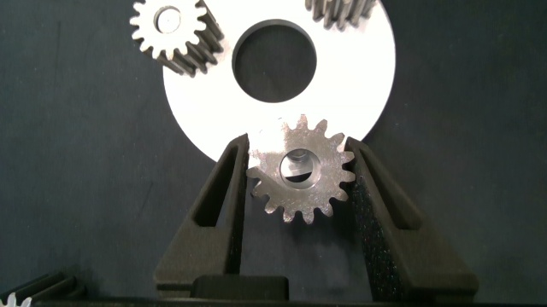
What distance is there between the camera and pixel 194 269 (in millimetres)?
65

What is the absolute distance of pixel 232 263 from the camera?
7.1 centimetres

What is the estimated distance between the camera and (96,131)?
0.604 ft

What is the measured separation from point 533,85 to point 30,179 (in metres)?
0.324

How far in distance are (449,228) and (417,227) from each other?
0.356ft

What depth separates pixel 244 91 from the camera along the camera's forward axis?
165mm

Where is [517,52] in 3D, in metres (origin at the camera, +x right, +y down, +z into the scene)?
(0.143, -0.059, 0.161)

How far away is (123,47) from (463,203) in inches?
9.32

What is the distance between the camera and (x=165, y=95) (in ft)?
0.591

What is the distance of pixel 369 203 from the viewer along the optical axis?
0.293ft

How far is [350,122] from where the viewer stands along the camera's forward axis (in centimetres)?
15.9

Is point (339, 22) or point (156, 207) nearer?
point (339, 22)

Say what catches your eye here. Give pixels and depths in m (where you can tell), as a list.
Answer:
- small gear (301, 169)
- white disc (359, 77): 0.159 m

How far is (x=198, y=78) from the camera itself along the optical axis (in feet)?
0.548

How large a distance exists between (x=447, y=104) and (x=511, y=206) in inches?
2.75

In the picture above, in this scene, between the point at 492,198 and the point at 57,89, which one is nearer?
the point at 492,198

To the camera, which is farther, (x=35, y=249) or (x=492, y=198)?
(x=35, y=249)

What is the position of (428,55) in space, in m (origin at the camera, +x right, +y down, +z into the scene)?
(0.093, -0.059, 0.165)
